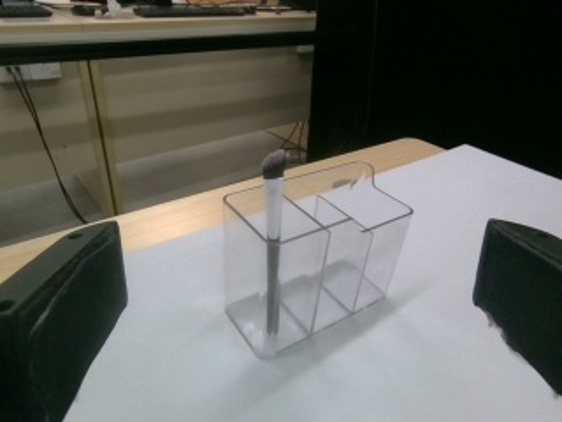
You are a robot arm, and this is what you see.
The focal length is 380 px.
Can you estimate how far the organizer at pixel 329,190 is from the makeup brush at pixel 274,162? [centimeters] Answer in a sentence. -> In the real scene, the makeup brush at pixel 274,162 and the organizer at pixel 329,190 are separated by 13.0 cm, point to point.
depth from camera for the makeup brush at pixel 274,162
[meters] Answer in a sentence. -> Along the camera's viewing axis, the makeup brush at pixel 274,162 is 0.174 m out.
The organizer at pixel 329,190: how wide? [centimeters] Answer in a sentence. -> The span of the organizer at pixel 329,190 from edge to edge is 13.5 cm.
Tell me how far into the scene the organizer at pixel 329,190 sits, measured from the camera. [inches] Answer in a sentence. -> From the lens, the organizer at pixel 329,190 is about 11.6 in away.
